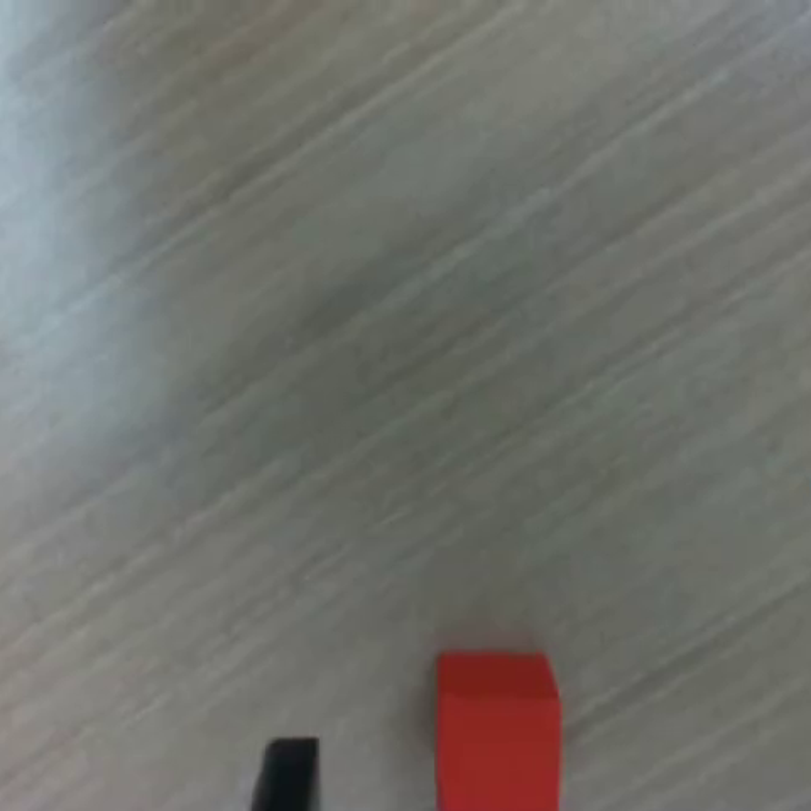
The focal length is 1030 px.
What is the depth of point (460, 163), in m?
0.23
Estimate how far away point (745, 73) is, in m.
0.22
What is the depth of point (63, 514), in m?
0.24
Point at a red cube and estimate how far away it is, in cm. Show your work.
Location: (499, 705)
Opposite edges: (438, 731), (560, 731)
Span in the image = 560 - 438 = 122 px
Actual span ~ 2.5 cm
Distance = focal length * actual span / span in the image = 1030 * 2.5 / 122 = 21.1 cm
